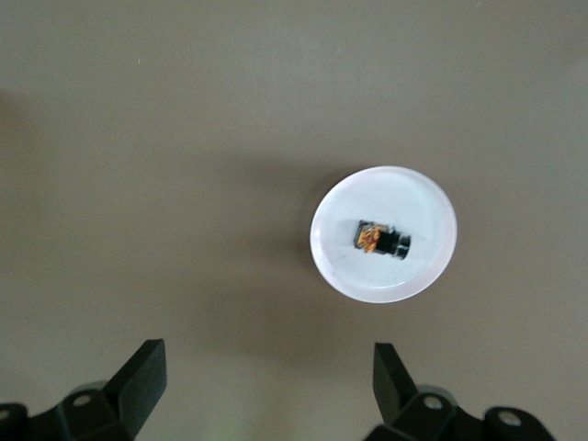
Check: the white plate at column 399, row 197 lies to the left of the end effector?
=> nope
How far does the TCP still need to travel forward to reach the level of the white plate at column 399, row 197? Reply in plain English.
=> The fingertips would come level with the white plate at column 399, row 197 after a forward move of 0.298 m.
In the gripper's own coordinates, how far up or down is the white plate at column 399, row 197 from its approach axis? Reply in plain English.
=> In the tool frame, the vertical correction needed to align with the white plate at column 399, row 197 is 0.056 m up.
